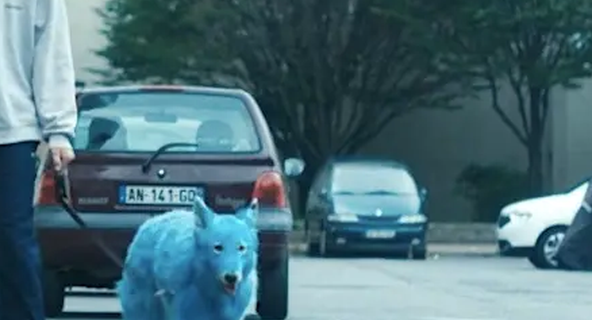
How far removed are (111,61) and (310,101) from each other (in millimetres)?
6288

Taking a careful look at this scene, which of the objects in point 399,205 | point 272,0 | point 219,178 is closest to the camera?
point 219,178

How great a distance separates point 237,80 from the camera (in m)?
52.4

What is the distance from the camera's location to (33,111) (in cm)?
932

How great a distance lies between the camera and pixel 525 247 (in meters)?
36.8

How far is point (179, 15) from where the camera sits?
5448cm

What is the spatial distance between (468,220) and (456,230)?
1073cm

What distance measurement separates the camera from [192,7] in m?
51.8

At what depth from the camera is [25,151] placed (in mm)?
9284

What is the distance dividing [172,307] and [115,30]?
46.3m

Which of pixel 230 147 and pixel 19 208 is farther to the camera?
pixel 230 147

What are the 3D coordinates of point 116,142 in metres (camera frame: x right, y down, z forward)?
(-1.17, -0.11, 16.82)

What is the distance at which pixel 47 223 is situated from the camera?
656 inches

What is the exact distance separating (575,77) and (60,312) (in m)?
34.0

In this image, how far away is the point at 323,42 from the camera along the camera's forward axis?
51.1 metres

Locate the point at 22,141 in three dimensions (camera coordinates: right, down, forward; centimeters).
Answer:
(-99, -7, 925)

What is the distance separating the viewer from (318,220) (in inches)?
1638

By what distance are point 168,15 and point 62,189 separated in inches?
1786

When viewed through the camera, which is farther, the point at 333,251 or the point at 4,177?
the point at 333,251

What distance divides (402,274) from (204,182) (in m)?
14.6

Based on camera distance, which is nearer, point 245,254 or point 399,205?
point 245,254

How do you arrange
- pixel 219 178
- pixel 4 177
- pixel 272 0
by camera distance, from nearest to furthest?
pixel 4 177 < pixel 219 178 < pixel 272 0

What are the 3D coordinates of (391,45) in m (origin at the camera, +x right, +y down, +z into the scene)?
(1.92, -2.32, 51.97)
